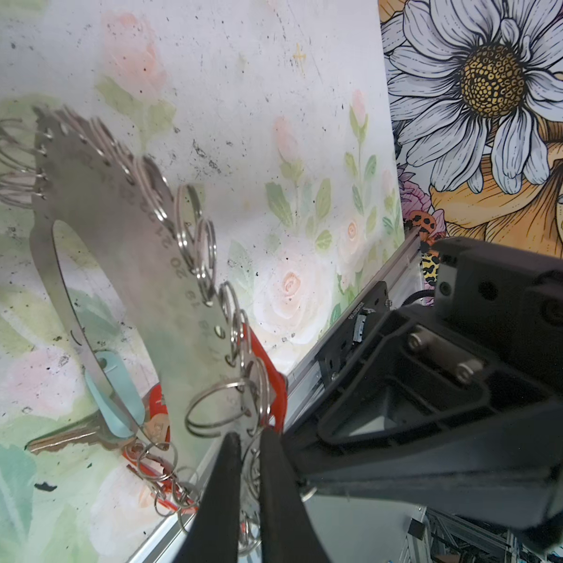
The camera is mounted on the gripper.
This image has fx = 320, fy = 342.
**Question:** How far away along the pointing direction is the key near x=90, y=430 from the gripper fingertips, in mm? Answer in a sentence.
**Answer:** The approach depth from the fingertips to the key near x=90, y=430 is about 67 mm.

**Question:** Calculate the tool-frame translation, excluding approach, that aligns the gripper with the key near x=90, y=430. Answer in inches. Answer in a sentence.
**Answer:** It's 3.7 in left and 2.9 in down in the gripper's frame.

